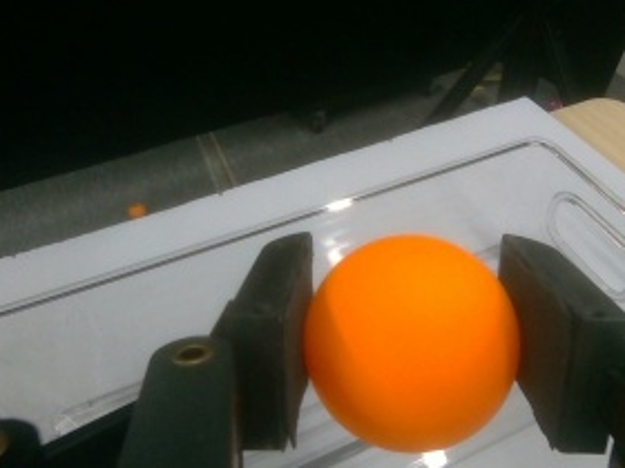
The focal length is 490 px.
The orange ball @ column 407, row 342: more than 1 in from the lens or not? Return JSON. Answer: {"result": true}
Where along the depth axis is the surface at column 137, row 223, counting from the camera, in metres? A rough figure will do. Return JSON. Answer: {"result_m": 0.31}
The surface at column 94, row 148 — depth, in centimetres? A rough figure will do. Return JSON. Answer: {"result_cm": 117}
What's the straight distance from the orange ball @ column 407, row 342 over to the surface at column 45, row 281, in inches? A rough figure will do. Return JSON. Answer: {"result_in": 10}
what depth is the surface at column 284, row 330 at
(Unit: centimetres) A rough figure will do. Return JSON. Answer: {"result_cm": 7}
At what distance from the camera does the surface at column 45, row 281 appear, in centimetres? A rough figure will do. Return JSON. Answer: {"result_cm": 28}
